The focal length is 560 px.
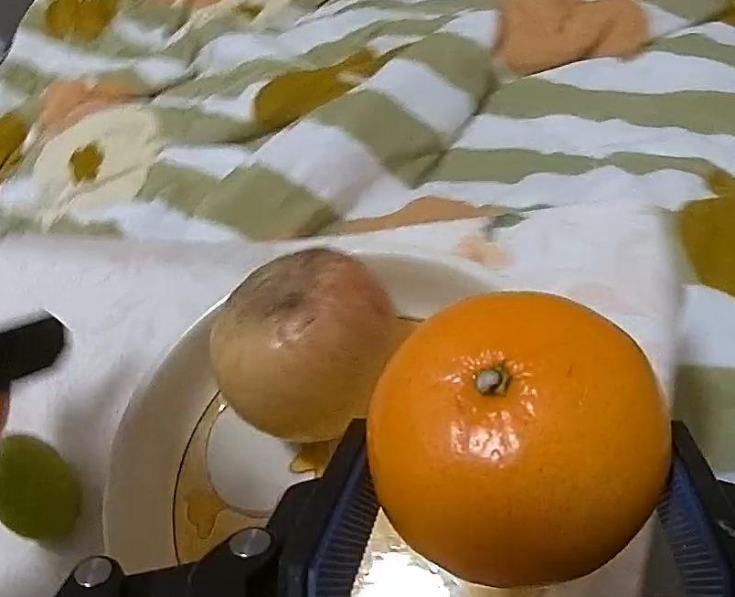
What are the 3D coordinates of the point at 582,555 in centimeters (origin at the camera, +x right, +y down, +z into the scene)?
(3.4, 4.4, 8.2)

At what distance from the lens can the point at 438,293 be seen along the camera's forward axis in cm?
23.0

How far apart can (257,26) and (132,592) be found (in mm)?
987

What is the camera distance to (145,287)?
0.32 meters

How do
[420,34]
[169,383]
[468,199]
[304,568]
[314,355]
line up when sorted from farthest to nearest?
[420,34] → [468,199] → [169,383] → [314,355] → [304,568]

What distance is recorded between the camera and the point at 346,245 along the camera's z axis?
1.032 ft

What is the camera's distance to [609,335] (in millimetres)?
92

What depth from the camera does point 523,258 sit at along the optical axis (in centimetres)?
25.3

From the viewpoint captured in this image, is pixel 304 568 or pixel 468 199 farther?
pixel 468 199

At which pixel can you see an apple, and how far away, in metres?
[305,345], 0.179 metres

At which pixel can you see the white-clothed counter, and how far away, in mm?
(84, 290), 340 mm

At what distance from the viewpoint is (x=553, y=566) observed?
8.3 centimetres

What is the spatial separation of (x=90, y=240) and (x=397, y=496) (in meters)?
0.38

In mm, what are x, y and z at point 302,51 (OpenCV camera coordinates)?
(-116, -370, 799)

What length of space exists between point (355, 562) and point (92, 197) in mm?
804

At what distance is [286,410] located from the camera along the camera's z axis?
0.18 metres

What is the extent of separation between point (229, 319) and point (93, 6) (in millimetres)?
1106

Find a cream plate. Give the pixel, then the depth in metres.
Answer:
(148, 445), 0.226 metres

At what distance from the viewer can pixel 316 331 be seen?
0.589 feet

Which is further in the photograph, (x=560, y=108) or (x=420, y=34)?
(x=420, y=34)
